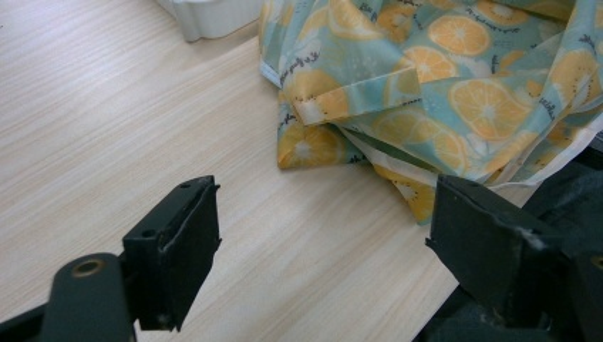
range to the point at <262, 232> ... 0.180 meters
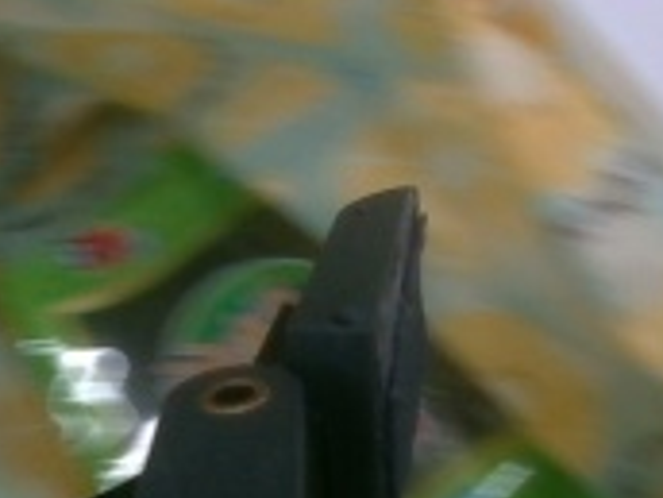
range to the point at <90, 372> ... 0.229 meters
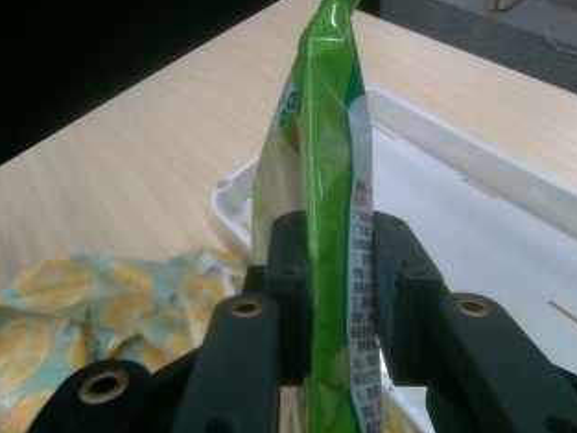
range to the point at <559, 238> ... 0.311 meters
